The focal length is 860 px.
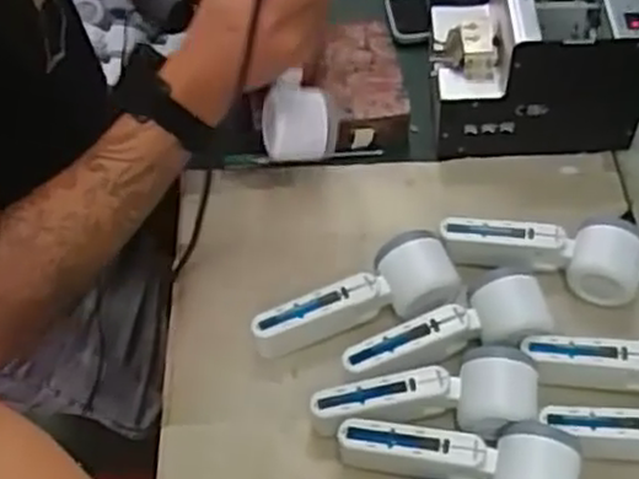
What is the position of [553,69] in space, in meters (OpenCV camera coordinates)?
(0.193, -0.140, 0.692)

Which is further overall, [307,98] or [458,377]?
[307,98]

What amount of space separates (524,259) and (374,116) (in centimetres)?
19.3

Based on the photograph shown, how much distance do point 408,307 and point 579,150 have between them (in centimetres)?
23.9

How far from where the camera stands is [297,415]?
0.66 metres

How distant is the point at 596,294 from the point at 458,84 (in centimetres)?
21.3

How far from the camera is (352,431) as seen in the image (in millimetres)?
612

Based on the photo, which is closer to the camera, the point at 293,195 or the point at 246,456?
the point at 246,456

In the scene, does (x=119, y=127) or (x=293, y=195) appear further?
(x=293, y=195)

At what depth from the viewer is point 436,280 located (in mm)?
665

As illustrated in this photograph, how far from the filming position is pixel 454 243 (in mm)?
706

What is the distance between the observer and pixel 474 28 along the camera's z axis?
2.429ft

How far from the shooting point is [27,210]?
610mm

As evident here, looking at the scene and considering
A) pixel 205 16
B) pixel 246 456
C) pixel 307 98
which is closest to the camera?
pixel 205 16

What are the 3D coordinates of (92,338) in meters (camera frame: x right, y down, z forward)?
(-0.219, 0.096, 0.849)

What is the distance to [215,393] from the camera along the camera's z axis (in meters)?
0.68

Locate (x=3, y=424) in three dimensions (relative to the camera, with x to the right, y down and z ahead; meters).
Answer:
(-0.142, 0.083, 0.397)

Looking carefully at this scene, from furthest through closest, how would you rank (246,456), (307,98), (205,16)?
1. (307,98)
2. (246,456)
3. (205,16)

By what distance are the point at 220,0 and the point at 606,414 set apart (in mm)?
400

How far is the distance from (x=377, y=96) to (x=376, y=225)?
0.12m

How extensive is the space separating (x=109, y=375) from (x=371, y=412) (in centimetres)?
31.1

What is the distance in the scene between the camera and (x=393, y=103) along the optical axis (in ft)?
2.55

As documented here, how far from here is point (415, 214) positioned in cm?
74.8
